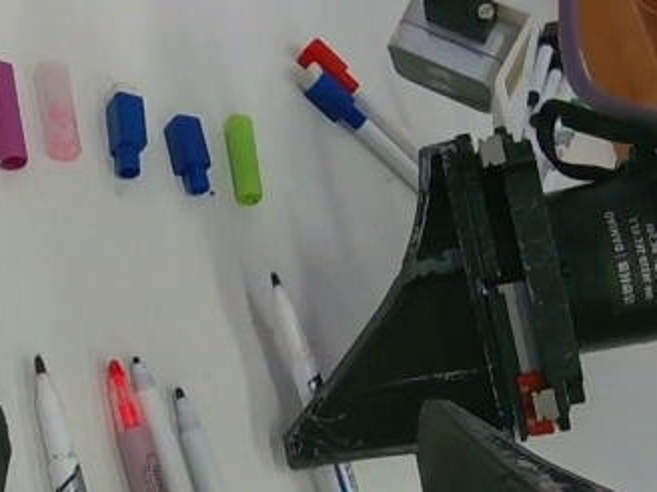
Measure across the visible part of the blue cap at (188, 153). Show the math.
Physical size ~ 3.6 cm
Endpoints: (179, 114), (198, 194)
Size in pixels = sqrt((198 - 179)**2 + (194 - 114)**2) = 82 px
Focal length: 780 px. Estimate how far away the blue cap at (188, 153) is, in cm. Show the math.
Distance = focal length * physical size / size in pixels = 780 * 3.6 / 82 = 34.2 cm
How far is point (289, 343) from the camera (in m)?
0.316
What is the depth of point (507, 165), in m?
0.237
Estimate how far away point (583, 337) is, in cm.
24.7
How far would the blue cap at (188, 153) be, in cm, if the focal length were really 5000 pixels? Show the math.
Distance = focal length * physical size / size in pixels = 5000 * 3.6 / 82 = 219.5 cm
